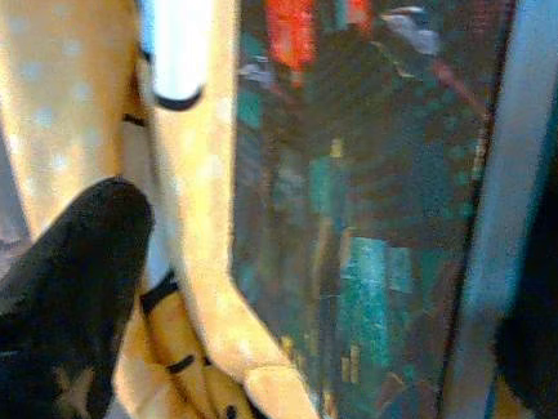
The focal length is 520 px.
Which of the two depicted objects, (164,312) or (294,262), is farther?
(164,312)

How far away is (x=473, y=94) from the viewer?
0.246ft

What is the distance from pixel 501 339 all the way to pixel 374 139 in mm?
42

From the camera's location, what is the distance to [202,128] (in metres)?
0.228

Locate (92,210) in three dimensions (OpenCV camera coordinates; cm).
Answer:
(-3.0, 0.0, 8.4)

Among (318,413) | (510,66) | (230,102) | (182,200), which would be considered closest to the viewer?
(510,66)

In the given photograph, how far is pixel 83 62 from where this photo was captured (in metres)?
0.292

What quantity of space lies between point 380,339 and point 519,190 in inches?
1.72

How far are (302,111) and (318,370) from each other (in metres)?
0.069

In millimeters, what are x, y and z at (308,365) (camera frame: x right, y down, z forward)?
(8, 44, 150)

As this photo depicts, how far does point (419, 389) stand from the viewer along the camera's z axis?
95mm

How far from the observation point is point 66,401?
0.211 ft

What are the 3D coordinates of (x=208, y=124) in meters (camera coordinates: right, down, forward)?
(-0.030, -0.036, 0.221)

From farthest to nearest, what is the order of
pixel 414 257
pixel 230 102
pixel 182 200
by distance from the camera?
pixel 182 200 > pixel 230 102 > pixel 414 257

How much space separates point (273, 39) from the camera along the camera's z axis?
152 millimetres

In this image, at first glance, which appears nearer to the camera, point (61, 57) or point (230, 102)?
point (230, 102)

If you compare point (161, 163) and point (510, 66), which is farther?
point (161, 163)

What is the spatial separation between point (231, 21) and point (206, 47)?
3.0 centimetres

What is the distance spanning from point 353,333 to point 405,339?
0.022 metres

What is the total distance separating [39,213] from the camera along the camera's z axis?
28.8cm

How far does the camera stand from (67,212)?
0.275 ft

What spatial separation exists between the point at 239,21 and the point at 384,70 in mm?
96

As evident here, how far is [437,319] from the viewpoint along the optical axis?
8.9 centimetres
